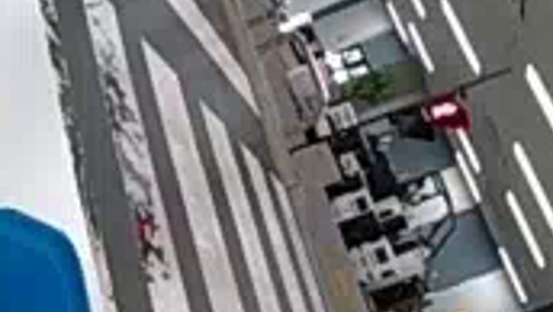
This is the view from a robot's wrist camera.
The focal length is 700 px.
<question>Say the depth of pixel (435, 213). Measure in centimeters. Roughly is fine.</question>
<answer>About 989 centimeters.</answer>
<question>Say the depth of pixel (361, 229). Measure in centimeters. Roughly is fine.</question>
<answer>About 975 centimeters.</answer>
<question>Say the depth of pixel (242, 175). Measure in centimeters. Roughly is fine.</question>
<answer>About 534 centimeters.</answer>
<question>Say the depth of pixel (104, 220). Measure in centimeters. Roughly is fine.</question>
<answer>About 260 centimeters.</answer>
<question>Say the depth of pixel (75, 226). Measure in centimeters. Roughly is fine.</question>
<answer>About 66 centimeters.</answer>
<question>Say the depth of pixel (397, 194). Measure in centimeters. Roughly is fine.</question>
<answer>About 974 centimeters.</answer>
